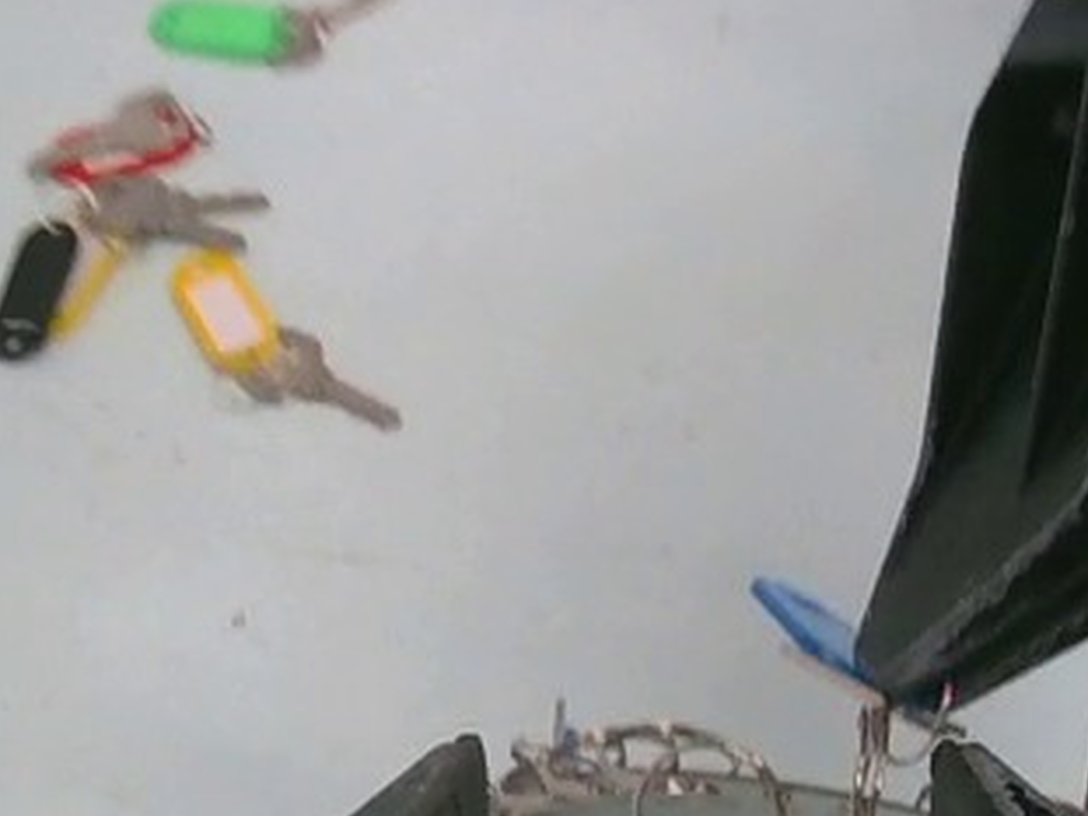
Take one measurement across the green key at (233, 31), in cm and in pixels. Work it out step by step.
Real size ≈ 6.7 cm
Endpoints: (152, 37), (347, 23)
Apparent size = sqrt((347 - 152)^2 + (37 - 23)^2) = 196 px
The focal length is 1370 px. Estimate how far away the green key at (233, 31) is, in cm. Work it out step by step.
Depth = focal length * real size / apparent size = 1370 * 6.7 / 196 = 46.8 cm
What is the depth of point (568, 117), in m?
0.465
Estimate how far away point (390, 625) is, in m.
0.394
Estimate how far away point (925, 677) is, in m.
0.172
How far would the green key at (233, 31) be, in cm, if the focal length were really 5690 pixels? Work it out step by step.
Depth = focal length * real size / apparent size = 5690 * 6.7 / 196 = 194.5 cm
